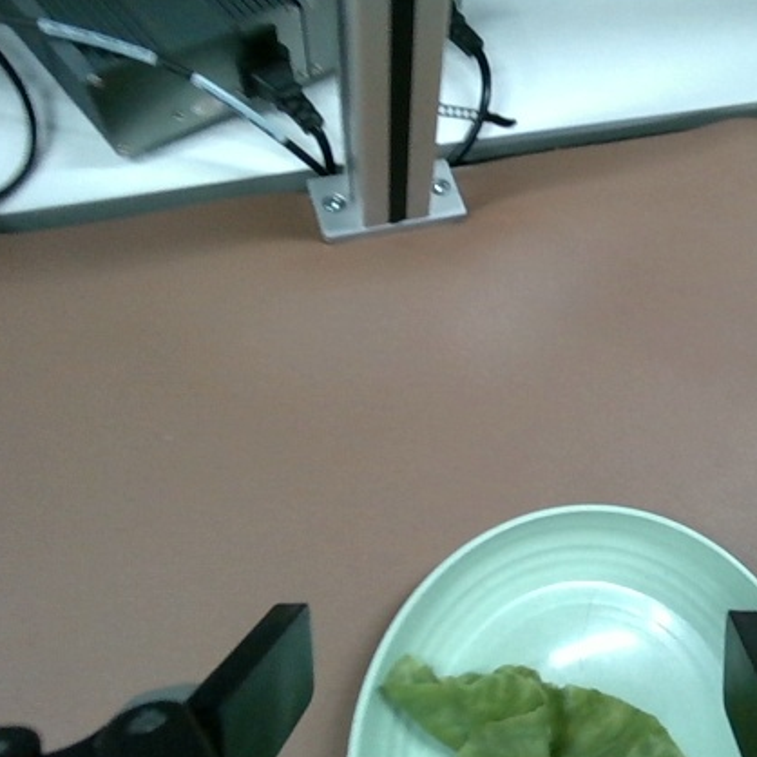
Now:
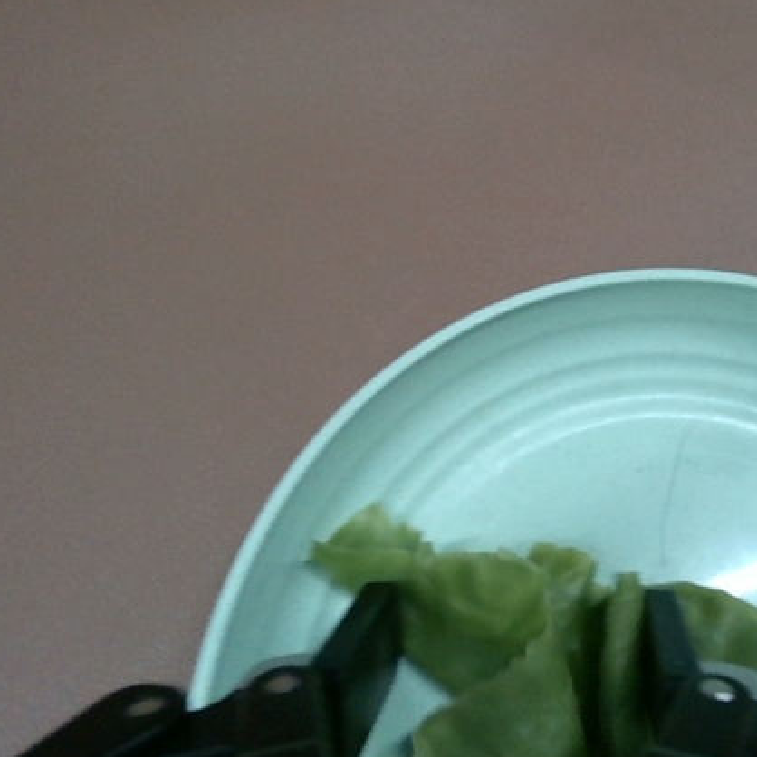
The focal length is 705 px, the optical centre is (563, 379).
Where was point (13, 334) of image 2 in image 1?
[232, 505]
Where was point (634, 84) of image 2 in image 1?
[607, 358]
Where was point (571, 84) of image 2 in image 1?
[568, 356]
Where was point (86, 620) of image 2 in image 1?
hidden
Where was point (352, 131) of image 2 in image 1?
[431, 381]
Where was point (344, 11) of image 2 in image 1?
[430, 291]
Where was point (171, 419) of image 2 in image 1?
[322, 567]
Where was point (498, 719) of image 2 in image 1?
[504, 756]
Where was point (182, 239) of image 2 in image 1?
[328, 450]
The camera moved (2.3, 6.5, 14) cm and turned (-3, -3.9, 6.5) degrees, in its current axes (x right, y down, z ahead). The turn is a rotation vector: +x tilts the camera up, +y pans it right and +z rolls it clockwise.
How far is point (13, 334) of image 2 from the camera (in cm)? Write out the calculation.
Match in image 1: (232, 505)
Lens distortion: small
Corrected for the turn = (232, 505) rotated by (3, 3.9, -6.5) degrees = (305, 497)
Shift in x = 305 - 13 = 292 px
Pixels from centre = 305 - 563 = -258 px
Depth = (focal length × move right - pixels from centre × move ahead) / shift = (705 × 2.3 - (-258) × 14) / 292 = (1621.5 - (-3612)) / 292 = 5233.5 / 292 = 17.9 cm
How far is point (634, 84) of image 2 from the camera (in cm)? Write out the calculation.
Match in image 1: (607, 358)
Lens distortion: small
Corrected for the turn = (607, 358) rotated by (3, 3.9, -6.5) degrees = (651, 313)
Shift in y = 313 - 84 = 229 px
Pixels from centre = 313 - 379 = -66 px
Depth = (focal length × move down - pixels from centre × move ahead) / shift = (705 × 6.5 - (-66) × 14) / 229 = (4582.5 - (-924)) / 229 = 5506.5 / 229 = 24.0 cm
